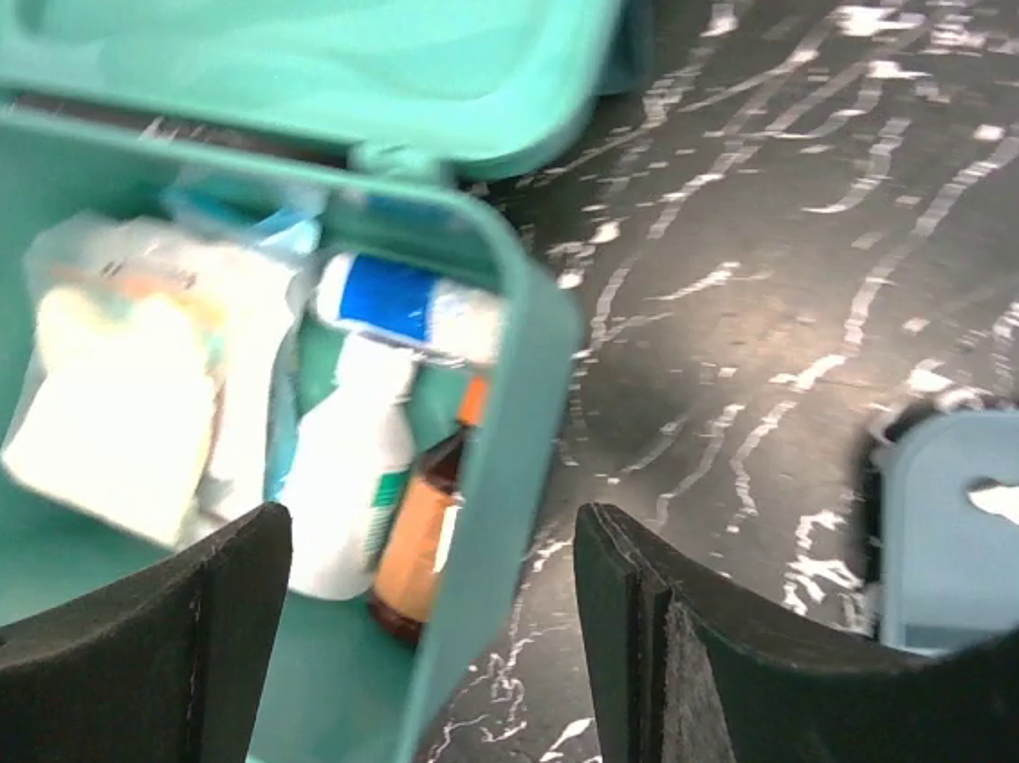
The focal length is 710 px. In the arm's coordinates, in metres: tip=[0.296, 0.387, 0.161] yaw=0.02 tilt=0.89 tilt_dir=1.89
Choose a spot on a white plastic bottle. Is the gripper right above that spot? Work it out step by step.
White plastic bottle: pixel (347, 480)
Going straight down, the gripper lands at: (475, 496)
Error right in the image ≈ -0.072 m
Error up in the image ≈ -0.006 m, after correcting for the viewing angle (in raw pixels, the point is above the landing spot)
Image right, in the arm's axes = (cos(yaw), sin(yaw)) = (cos(0.02), sin(0.02)) = (1.000, 0.020)
Image up, in the arm's axes = (-sin(yaw), cos(yaw)) = (-0.020, 1.000)
Move = error right · image right + error up · image up = -0.072 · (1.000, 0.020) + (-0.006) · (-0.020, 1.000) = (-0.072, -0.007) m
Goal = tip + move = (0.296, 0.387) + (-0.072, -0.007) = (0.224, 0.380) m
Length of the move = √((-0.072)² + (-0.007)²) = 0.072 m
Lined up (within 0.02 m)? 0.072 ≥ 0.02, so no
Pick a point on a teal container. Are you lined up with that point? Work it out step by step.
Teal container: pixel (435, 89)
Going straight down, the gripper lands at: (475, 496)
Error right in the image ≈ -0.015 m
Error up in the image ≈ 0.106 m
Image right, in the arm's axes = (cos(yaw), sin(yaw)) = (cos(0.02), sin(0.02)) = (1.000, 0.020)
Image up, in the arm's axes = (-sin(yaw), cos(yaw)) = (-0.020, 1.000)
Move = error right · image right + error up · image up = -0.015 · (1.000, 0.020) + 0.106 · (-0.020, 1.000) = (-0.017, 0.106) m
Goal = tip + move = (0.296, 0.387) + (-0.017, 0.106) = (0.279, 0.493) m
Length of the move = √((-0.017)² + 0.106²) = 0.107 m
Lined up (within 0.02 m)? 0.107 ≥ 0.02, so no
